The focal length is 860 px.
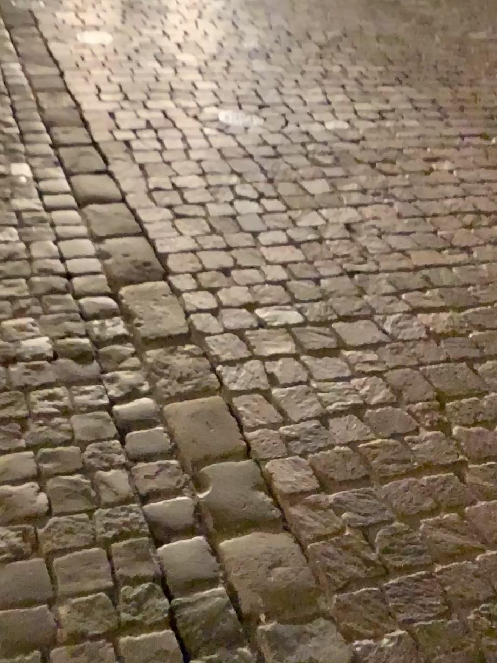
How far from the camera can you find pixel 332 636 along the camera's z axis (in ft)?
4.82

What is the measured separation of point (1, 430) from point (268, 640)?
69cm

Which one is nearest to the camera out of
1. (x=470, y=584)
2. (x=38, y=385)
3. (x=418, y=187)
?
(x=470, y=584)

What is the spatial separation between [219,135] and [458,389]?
5.18 ft

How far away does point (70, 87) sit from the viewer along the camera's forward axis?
138 inches

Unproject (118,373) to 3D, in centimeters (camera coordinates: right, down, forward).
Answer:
(-30, 10, 198)

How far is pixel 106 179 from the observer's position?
2813mm

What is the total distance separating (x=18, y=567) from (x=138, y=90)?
2.49 m

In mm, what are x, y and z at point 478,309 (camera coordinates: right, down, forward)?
(625, -62, 2372)

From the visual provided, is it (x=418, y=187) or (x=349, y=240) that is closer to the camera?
(x=349, y=240)

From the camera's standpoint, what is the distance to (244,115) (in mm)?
3423

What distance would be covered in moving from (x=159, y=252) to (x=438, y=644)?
4.43ft

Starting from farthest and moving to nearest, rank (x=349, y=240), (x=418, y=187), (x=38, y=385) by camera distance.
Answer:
(x=418, y=187) > (x=349, y=240) > (x=38, y=385)

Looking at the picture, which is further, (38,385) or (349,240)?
(349,240)

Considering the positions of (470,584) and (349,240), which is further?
(349,240)

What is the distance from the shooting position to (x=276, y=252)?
2515 millimetres

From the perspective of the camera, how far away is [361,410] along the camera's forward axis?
6.44 ft

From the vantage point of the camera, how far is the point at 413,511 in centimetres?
172

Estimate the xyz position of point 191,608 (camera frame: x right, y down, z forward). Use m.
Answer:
(-0.10, 0.47, 1.49)

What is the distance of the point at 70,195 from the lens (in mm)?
2688

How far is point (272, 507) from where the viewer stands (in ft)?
5.57

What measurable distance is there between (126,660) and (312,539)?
0.42 m

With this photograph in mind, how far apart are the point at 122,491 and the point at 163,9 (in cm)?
358
